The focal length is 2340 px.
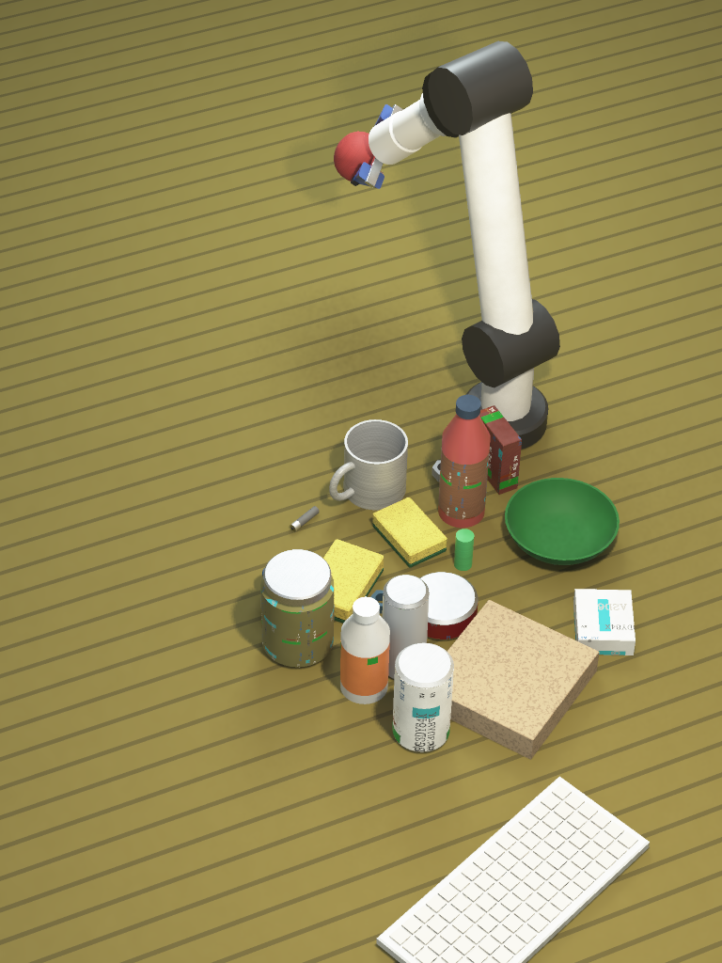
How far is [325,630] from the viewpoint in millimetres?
2735

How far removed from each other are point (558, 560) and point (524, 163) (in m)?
0.84

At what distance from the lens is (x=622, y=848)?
256.7cm

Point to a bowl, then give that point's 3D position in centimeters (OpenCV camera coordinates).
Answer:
[561, 520], at (25.2, 4.9, 293.5)

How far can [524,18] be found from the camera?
372.1 cm

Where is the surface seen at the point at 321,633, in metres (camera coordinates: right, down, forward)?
(-0.047, 0.177, 2.730)

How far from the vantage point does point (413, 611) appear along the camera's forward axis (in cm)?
266.3

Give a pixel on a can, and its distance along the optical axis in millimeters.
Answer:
(449, 605), 2791 millimeters

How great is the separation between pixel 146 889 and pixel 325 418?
0.77 metres

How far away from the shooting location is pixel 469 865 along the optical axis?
8.358 feet

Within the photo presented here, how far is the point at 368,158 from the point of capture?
9.971 ft

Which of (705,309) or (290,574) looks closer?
(290,574)

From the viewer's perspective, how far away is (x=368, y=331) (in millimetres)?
3187

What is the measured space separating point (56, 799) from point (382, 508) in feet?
1.93

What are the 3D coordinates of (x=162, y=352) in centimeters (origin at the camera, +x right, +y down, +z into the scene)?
(-26.8, -17.4, 315.1)

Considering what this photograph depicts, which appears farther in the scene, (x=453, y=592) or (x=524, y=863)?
(x=453, y=592)

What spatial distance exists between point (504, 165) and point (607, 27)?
99.5cm

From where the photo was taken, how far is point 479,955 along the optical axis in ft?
8.10

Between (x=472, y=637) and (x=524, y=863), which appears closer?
(x=524, y=863)
